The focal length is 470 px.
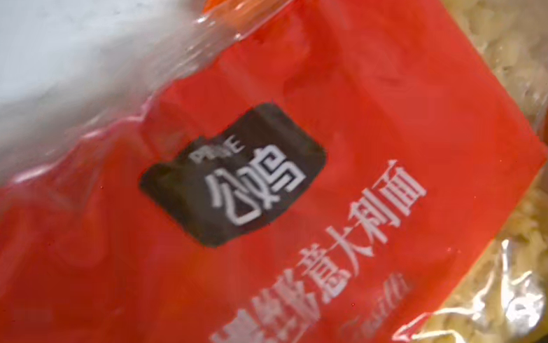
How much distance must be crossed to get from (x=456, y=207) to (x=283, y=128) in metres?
0.054

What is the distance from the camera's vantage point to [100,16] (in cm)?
15.5

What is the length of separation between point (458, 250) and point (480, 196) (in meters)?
0.019

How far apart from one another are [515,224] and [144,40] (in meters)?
0.128

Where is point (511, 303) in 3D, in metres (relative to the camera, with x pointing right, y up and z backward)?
(0.071, -0.037, -0.129)

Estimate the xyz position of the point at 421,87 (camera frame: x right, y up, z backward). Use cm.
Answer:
(4.7, 2.5, -14.3)

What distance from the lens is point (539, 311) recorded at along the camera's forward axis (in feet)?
0.430

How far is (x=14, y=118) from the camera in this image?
0.457 feet

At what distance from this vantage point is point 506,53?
0.170 m

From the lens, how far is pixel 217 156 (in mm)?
124

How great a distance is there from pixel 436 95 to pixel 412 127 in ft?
0.050

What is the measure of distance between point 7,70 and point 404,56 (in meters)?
0.111

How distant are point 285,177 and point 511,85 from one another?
0.335 feet

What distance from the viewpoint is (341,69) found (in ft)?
0.459

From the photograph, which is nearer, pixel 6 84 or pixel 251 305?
pixel 251 305

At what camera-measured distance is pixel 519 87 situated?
16.9 cm

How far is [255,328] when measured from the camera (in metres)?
0.109

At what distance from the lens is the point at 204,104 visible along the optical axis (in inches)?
5.14

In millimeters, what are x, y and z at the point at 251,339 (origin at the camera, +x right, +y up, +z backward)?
(-4, -36, -108)
